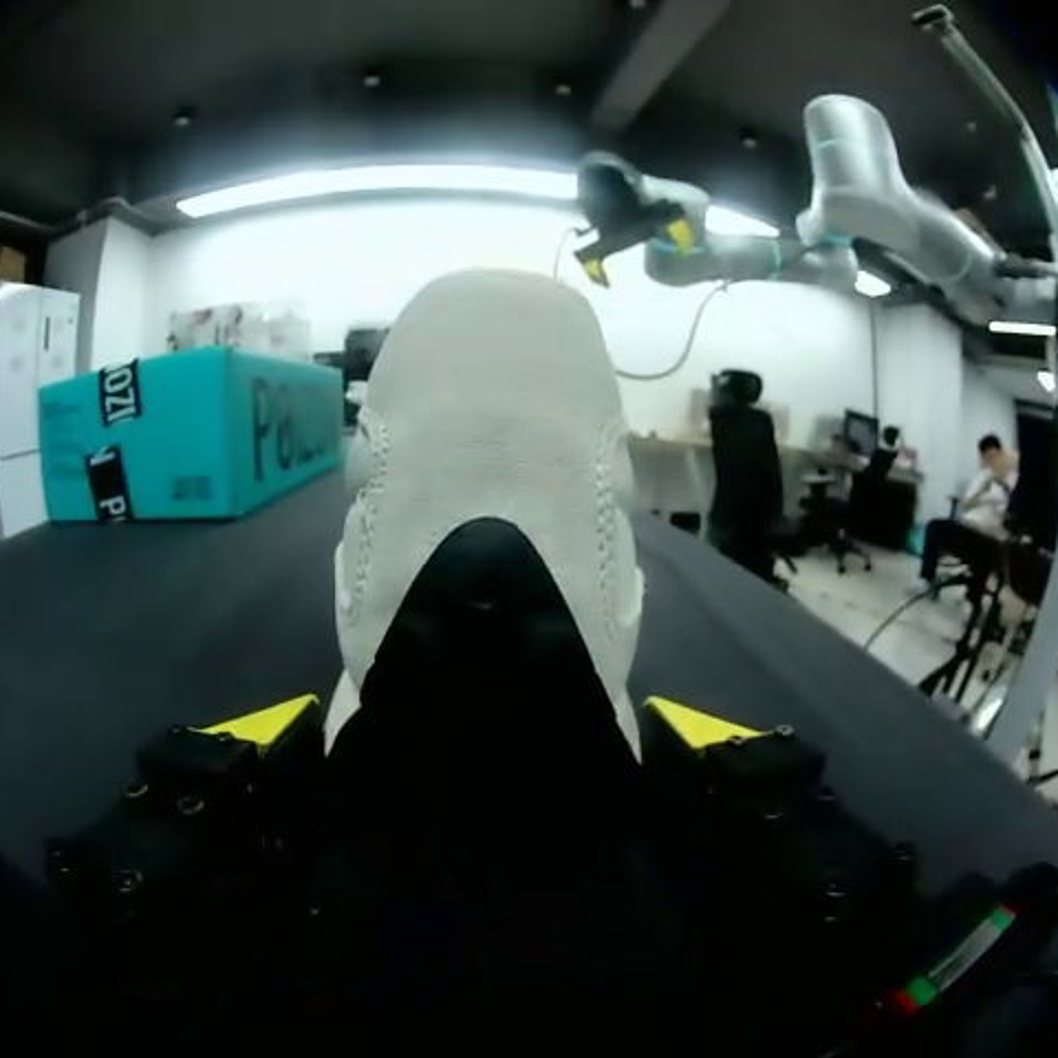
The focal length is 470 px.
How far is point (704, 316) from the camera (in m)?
3.004
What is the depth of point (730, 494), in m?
1.820
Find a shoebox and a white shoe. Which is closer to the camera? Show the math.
Shoebox: pixel (197, 430), depth ≈ 34.8 cm
White shoe: pixel (490, 417), depth ≈ 7.3 cm
Compare the depths: 7.3 < 34.8
Answer: white shoe
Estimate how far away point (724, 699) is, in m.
0.146
